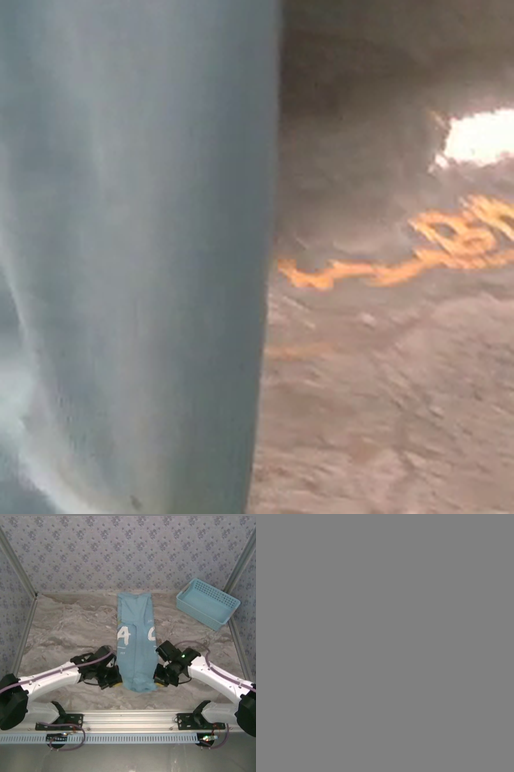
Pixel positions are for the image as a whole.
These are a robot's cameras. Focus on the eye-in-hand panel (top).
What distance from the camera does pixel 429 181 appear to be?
144mm

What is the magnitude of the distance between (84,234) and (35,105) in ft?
0.075

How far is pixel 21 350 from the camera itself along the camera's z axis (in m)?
0.169

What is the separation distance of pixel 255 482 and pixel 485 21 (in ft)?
0.353

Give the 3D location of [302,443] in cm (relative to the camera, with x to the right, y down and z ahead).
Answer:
(0.9, 3.8, 18.2)

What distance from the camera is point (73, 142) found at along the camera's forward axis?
0.488 feet

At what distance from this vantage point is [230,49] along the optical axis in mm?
133

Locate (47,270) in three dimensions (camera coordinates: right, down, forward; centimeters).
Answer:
(-3.7, 0.2, 15.6)

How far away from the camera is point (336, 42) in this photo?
0.137 meters

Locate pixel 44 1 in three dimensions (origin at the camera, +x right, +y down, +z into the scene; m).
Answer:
(-0.034, -0.040, 0.141)

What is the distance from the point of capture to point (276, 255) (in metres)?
0.160

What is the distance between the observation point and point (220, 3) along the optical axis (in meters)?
0.131

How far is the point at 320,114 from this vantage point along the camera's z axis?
143mm

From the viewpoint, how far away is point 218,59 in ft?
0.439
